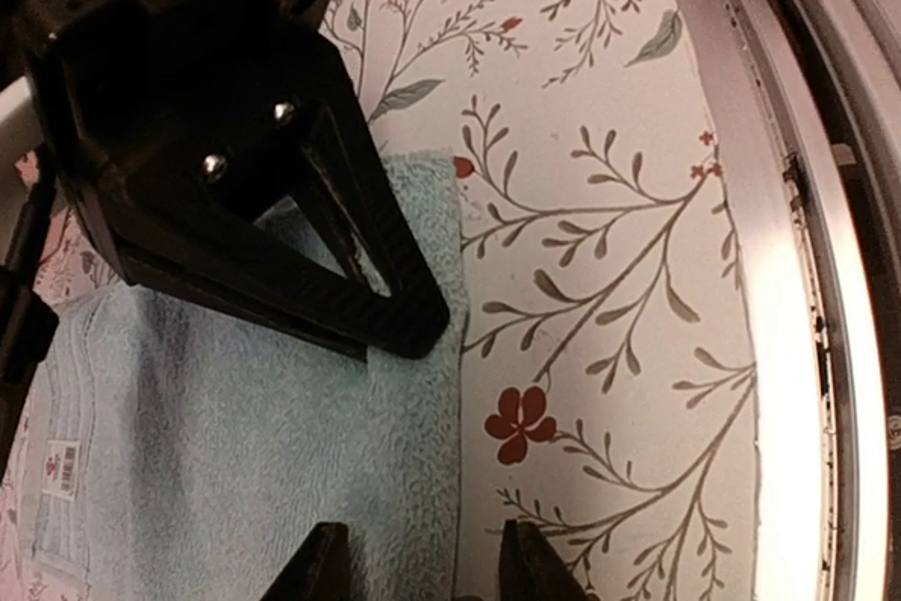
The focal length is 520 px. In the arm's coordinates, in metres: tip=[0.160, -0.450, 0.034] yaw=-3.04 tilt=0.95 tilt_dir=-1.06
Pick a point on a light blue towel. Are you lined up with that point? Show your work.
Light blue towel: pixel (227, 435)
Going straight down, the gripper lands at: (482, 533)
Offset right in the picture ≈ -0.087 m
Offset up in the picture ≈ 0.027 m
Picture right, in the arm's axes = (cos(yaw), sin(yaw)) = (cos(-3.04), sin(-3.04)) = (-0.995, -0.101)
Picture up, in the arm's axes = (-sin(yaw), cos(yaw)) = (0.101, -0.995)
Move = offset right × picture right + offset up × picture up = -0.087 × (-0.995, -0.101) + 0.027 × (0.101, -0.995) = (0.089, -0.018) m
Goal = tip + move = (0.160, -0.450) + (0.089, -0.018) = (0.249, -0.468) m
Distance to move = √(0.089² + (-0.018)²) = 0.091 m
Lined up (within 0.02 m)? 0.091 ≥ 0.02, so no
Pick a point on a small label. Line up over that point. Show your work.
Small label: pixel (59, 453)
Going straight down, the gripper lands at: (482, 533)
Offset right in the picture ≈ -0.236 m
Offset up in the picture ≈ 0.013 m
Picture right, in the arm's axes = (cos(yaw), sin(yaw)) = (cos(-3.04), sin(-3.04)) = (-0.995, -0.101)
Picture up, in the arm's axes = (-sin(yaw), cos(yaw)) = (0.101, -0.995)
Move = offset right × picture right + offset up × picture up = -0.236 × (-0.995, -0.101) + 0.013 × (0.101, -0.995) = (0.236, 0.011) m
Goal = tip + move = (0.160, -0.450) + (0.236, 0.011) = (0.396, -0.439) m
Distance to move = √(0.236² + 0.011²) = 0.236 m
Already lined up (within 0.02 m)? 0.236 ≥ 0.02, so no
